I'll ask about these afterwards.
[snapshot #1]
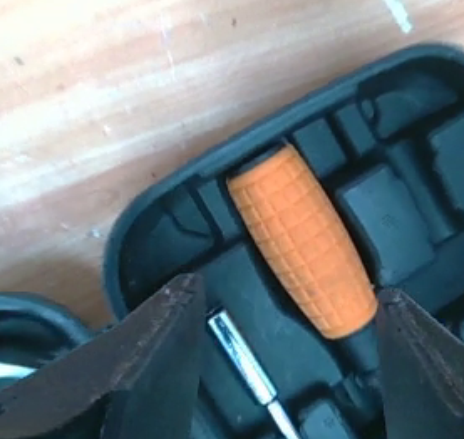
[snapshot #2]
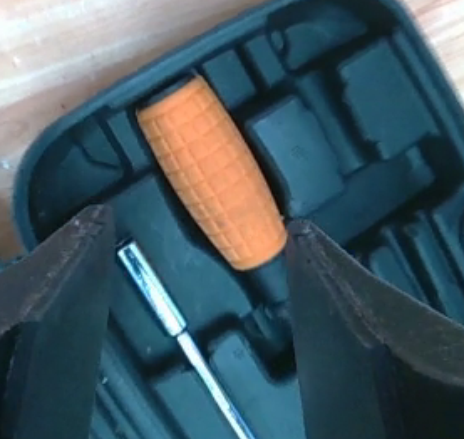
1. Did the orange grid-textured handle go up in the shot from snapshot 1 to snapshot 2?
Yes.
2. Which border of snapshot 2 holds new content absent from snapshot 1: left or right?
Right.
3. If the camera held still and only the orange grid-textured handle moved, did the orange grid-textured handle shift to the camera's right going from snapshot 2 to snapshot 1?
Yes.
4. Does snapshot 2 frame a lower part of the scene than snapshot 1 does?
Yes.
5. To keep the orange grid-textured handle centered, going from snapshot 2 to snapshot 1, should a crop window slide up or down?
Down.
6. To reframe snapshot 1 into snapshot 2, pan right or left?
Right.
